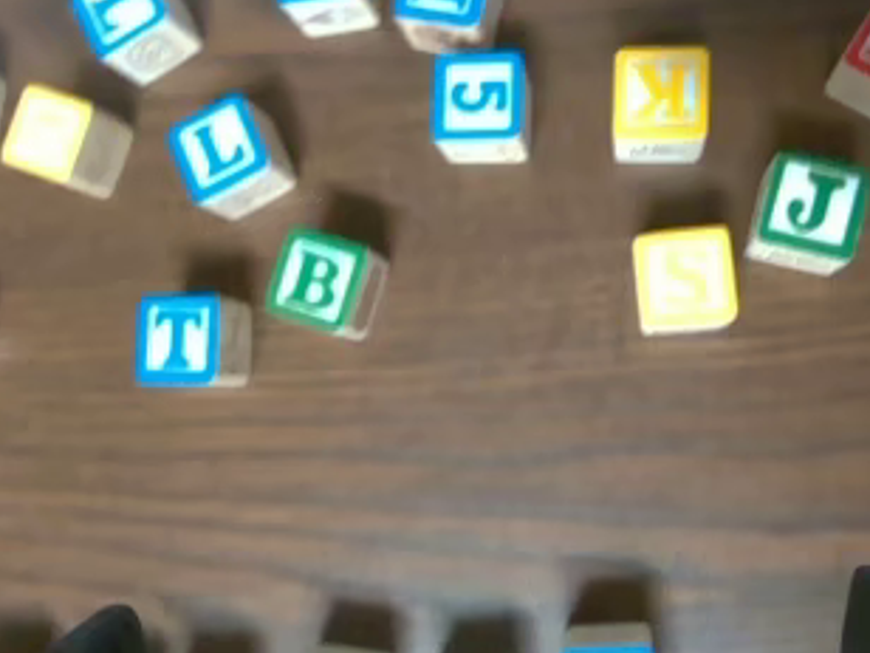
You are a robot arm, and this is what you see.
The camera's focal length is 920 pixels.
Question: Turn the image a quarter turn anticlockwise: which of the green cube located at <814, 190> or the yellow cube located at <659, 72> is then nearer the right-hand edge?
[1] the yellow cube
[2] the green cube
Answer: 2

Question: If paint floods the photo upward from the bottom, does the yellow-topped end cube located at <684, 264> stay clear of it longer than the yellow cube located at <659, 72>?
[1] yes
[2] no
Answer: 2

